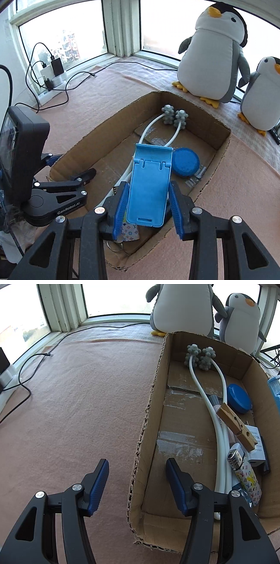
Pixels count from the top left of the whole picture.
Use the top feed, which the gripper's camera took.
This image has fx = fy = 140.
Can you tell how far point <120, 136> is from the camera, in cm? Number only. 25
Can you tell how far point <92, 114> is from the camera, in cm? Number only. 32
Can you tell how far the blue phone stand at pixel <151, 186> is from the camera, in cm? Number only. 11
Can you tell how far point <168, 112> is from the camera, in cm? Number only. 24
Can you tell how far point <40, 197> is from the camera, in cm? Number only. 11
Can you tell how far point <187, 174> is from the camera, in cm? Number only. 19
